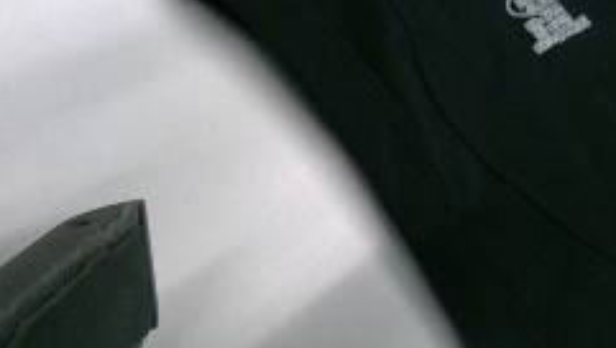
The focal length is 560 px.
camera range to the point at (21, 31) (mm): 132
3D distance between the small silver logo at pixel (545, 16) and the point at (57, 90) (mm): 143
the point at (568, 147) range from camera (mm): 152
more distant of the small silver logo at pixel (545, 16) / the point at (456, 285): small silver logo at pixel (545, 16)
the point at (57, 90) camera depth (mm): 129
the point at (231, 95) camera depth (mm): 138
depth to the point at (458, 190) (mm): 137
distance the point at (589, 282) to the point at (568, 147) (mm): 40
